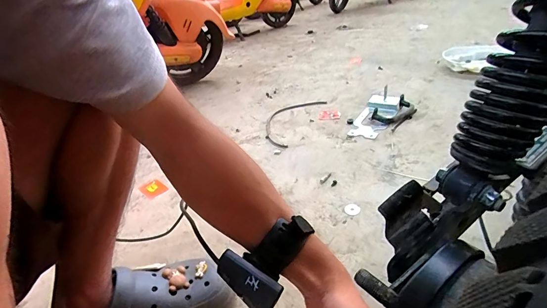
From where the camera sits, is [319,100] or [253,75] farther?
[253,75]

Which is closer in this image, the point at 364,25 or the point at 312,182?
the point at 312,182

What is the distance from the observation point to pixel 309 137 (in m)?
0.91

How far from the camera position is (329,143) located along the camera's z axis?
880mm

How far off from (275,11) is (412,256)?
2.57m

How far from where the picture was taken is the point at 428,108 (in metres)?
0.99

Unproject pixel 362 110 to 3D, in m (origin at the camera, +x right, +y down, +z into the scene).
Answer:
(0.288, -0.141, 1.035)

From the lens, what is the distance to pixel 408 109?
0.96m

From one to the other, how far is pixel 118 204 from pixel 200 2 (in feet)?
3.51

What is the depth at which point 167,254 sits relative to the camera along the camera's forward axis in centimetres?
60.2

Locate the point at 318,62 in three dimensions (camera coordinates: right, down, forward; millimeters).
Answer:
(213, -430, 1514)

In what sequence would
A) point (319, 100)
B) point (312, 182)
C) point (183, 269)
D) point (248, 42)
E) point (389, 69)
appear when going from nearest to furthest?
point (183, 269), point (312, 182), point (319, 100), point (389, 69), point (248, 42)

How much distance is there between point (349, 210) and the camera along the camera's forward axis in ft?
2.13

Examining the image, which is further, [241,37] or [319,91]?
[241,37]

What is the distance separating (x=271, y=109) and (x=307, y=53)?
68.4 cm

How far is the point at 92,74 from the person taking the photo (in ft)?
0.87

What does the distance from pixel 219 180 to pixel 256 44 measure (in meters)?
1.85

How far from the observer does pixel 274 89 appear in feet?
4.20

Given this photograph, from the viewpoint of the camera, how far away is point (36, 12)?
0.770ft

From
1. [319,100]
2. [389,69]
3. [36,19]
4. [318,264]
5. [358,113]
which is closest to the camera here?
[36,19]

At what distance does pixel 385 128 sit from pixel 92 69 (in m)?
0.80

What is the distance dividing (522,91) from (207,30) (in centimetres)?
133.2

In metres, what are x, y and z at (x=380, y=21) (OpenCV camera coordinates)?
(0.689, -0.852, 2.068)
